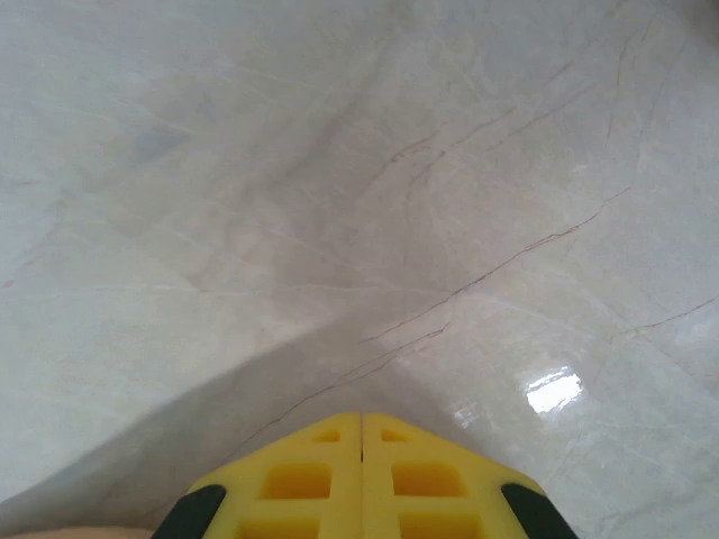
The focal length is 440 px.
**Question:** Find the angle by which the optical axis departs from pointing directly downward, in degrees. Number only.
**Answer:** 15

